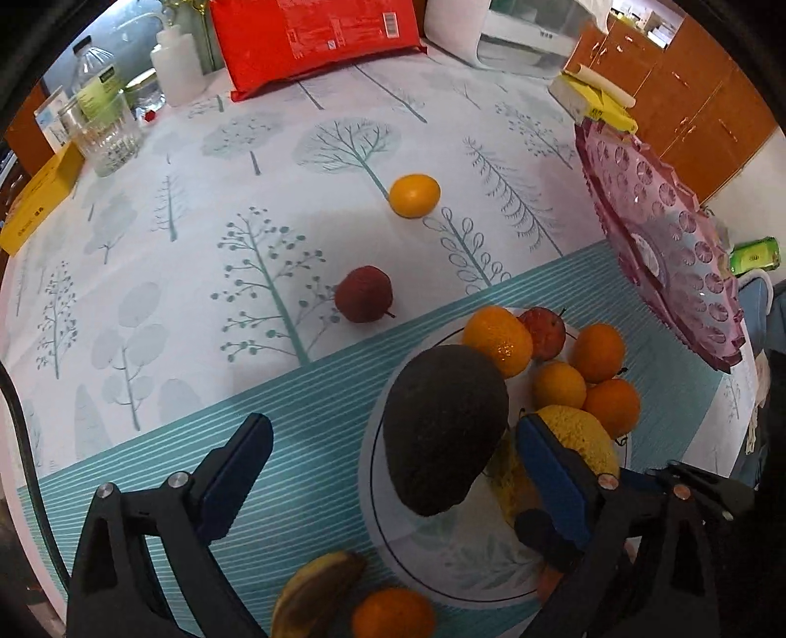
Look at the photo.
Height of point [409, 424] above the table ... 2 inches
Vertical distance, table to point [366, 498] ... 0 inches
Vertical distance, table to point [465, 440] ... 2 inches
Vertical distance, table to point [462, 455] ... 2 inches
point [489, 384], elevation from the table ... 2 inches
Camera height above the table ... 7 inches
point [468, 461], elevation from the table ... 2 inches
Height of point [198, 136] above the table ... 0 inches
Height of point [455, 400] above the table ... 2 inches
